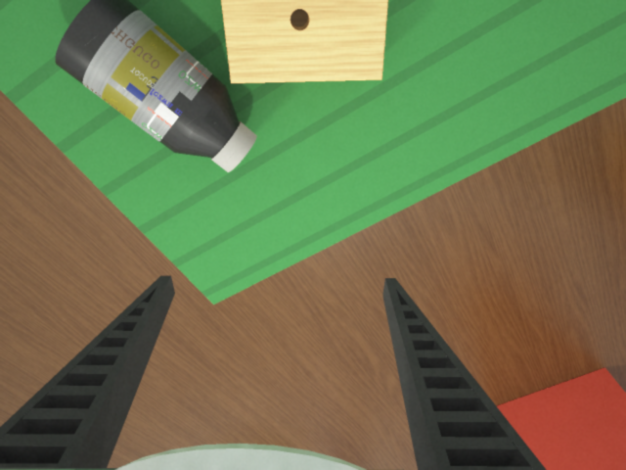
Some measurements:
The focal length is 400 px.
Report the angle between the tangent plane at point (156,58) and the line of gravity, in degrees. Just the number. 46
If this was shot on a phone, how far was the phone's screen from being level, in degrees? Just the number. 33
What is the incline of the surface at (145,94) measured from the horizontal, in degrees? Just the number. 2
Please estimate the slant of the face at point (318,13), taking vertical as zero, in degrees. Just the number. 90
